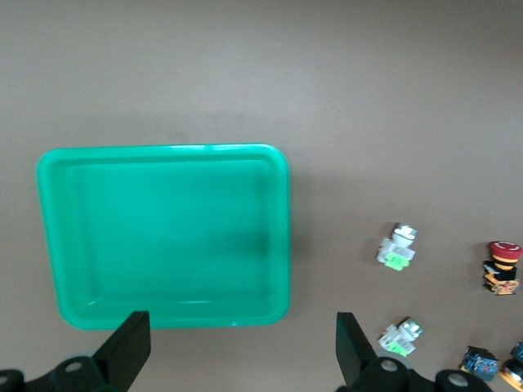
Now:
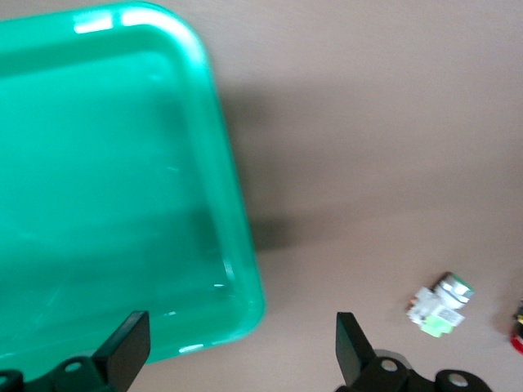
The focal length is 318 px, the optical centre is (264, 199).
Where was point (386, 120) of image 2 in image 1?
[374, 210]
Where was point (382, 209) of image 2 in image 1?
[367, 262]
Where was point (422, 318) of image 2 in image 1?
[387, 343]
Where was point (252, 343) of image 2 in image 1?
[272, 334]
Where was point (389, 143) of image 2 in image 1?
[375, 223]
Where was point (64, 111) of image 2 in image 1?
[213, 175]
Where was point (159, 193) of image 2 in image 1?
[244, 224]
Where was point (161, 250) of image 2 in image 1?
[236, 256]
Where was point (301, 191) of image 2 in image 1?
[321, 240]
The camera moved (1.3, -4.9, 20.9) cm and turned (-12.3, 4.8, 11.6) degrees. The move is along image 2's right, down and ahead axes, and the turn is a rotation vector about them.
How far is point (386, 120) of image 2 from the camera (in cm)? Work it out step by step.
Same point in image 1: (374, 210)
Lens distortion: small
Without the rotation = (374, 210) rotated by (12.3, -4.8, -11.6) degrees = (340, 122)
Disparity in x = 340 - 386 = -46 px
Pixels from centre = 340 - 264 = 76 px
Depth = (focal length · move right - pixels from centre · move ahead) / disparity = (318 · 1.3 - 76 · 20.9) / (-46) = (413.4 - 1588.4) / (-46) = -1175 / (-46) = 25.5 cm
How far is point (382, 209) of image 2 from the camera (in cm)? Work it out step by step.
Same point in image 1: (367, 262)
Lens distortion: small
Without the rotation = (367, 262) rotated by (12.3, -4.8, -11.6) degrees = (341, 174)
Disparity in x = 341 - 382 = -41 px
Pixels from centre = 341 - 264 = 77 px
Depth = (focal length · move right - pixels from centre · move ahead) / disparity = (318 · 1.3 - 77 · 20.9) / (-41) = (413.4 - 1609.3) / (-41) = -1195.9 / (-41) = 29.2 cm
